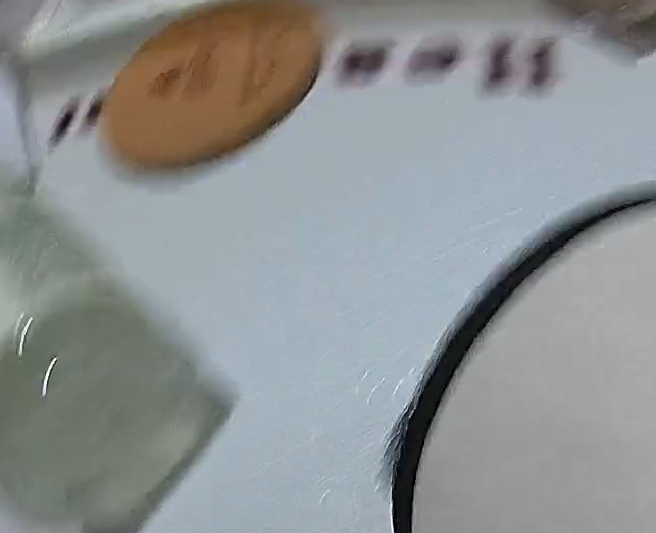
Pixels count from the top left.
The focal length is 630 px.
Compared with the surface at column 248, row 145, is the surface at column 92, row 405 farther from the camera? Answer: No.
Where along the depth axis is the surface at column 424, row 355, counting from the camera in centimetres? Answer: 16.7
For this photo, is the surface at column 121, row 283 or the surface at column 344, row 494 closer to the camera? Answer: surface at column 344, row 494
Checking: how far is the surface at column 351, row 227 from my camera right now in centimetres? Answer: 19.5
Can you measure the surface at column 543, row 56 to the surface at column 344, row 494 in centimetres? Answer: 16.2
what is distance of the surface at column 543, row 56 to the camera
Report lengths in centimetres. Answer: 20.7
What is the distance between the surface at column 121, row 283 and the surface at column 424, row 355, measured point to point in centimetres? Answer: 11.3
